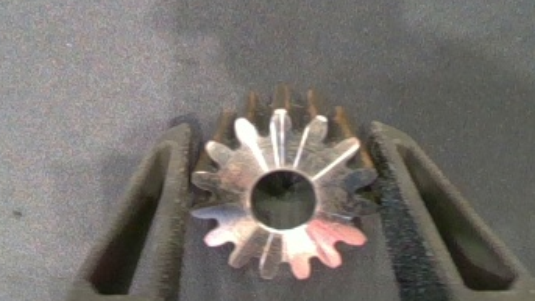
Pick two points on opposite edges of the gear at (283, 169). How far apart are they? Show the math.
Physical size ≈ 3.4 cm
Opposite edges: (283, 109), (283, 261)
Size in pixels = 261 − 109 = 152 px
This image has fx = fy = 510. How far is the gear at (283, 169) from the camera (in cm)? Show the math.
Distance from the camera = focal length × physical size ÷ size in pixels = 510 × 3.4 ÷ 152 = 11.4 cm
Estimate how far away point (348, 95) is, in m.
0.130
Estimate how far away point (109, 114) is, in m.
0.138
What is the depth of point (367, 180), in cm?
10.9
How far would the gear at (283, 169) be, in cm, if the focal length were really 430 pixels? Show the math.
Distance from the camera = focal length × physical size ÷ size in pixels = 430 × 3.4 ÷ 152 = 9.6 cm
